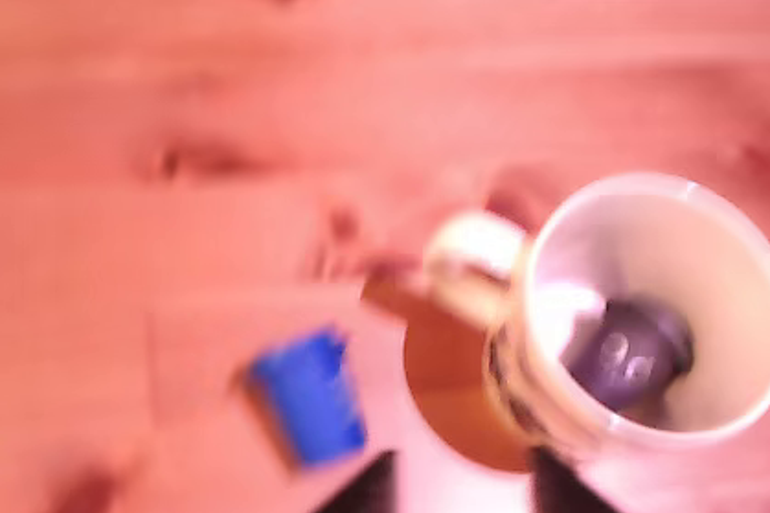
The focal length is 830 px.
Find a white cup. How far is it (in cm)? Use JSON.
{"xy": [656, 236], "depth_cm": 28.0}
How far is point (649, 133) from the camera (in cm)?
36.5
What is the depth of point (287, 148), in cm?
33.2
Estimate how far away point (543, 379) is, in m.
0.241
